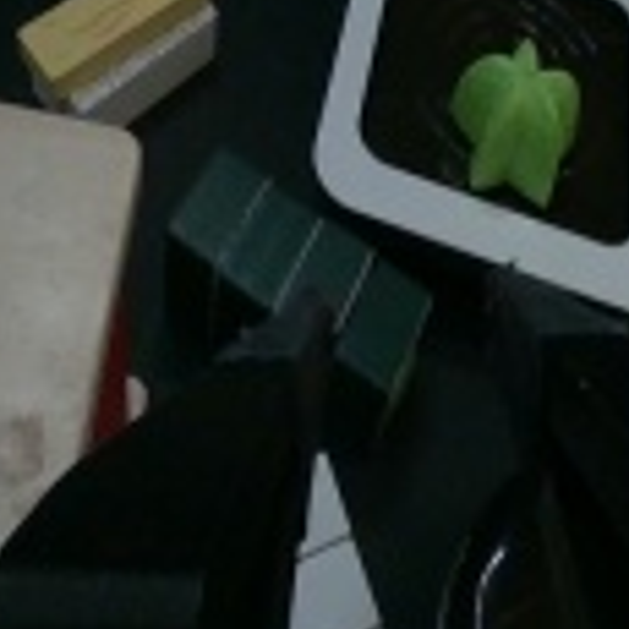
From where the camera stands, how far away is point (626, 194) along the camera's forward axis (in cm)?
33.3

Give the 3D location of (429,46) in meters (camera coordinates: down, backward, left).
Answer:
(-0.085, -0.354, -0.049)

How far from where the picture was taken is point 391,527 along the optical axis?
0.29 metres

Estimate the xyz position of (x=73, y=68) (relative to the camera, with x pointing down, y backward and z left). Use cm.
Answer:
(-6.9, -31.7, 8.9)

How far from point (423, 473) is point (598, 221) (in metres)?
0.10

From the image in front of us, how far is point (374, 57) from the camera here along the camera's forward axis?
348mm

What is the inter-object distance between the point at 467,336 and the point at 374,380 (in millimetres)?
61

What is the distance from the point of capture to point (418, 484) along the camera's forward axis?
0.30 m

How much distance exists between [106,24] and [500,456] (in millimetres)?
190

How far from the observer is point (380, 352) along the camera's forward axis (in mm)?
282

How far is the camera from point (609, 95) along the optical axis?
0.35m

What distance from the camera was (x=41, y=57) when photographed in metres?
0.32

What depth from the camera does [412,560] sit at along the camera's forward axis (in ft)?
0.95

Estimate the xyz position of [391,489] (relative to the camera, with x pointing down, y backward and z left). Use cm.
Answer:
(4.4, -29.9, -2.6)

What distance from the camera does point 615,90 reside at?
35.3 cm
